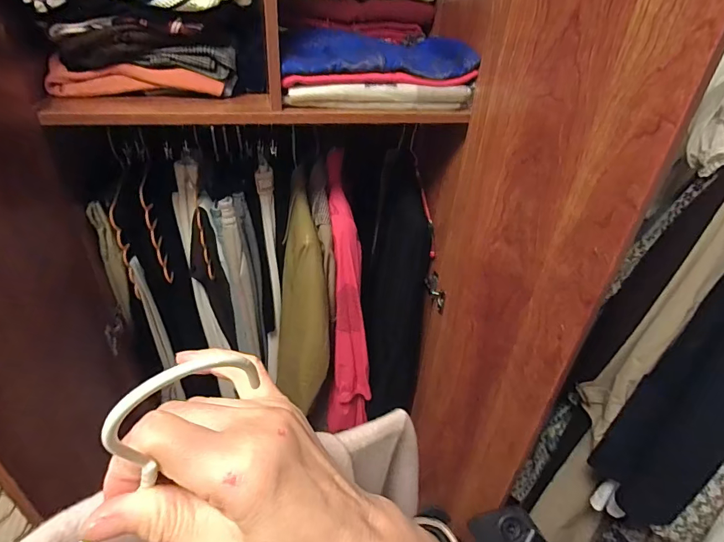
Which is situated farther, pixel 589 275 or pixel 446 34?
pixel 446 34

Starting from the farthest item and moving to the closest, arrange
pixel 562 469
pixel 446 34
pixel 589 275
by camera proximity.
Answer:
pixel 562 469, pixel 446 34, pixel 589 275

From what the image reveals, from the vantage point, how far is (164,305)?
0.914 metres

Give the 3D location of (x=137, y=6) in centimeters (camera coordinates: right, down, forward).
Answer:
(-31.3, -36.8, 57.0)

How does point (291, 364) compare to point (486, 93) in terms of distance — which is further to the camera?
point (291, 364)

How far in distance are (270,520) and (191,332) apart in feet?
2.973

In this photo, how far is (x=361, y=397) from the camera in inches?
41.63

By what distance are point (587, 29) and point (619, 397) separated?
586mm

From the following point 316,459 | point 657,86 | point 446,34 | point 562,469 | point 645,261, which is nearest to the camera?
point 316,459

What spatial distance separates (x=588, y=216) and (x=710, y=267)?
0.825ft

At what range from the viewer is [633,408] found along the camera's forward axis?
27.07 inches

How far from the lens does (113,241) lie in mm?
778

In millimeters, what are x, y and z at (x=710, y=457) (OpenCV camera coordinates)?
(520, 279, 611)

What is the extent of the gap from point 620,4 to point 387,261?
2.093 feet

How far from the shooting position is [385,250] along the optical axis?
38.49 inches

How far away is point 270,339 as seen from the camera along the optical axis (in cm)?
102.2

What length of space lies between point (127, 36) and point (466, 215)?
61.1cm

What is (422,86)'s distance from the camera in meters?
0.670

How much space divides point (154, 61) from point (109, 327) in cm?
45.0

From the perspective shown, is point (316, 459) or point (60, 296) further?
point (60, 296)

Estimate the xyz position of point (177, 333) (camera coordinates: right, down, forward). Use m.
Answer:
(-0.430, 0.147, 0.956)

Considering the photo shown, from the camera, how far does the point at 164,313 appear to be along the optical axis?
92.2 cm

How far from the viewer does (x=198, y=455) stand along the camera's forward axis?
0.514 ft
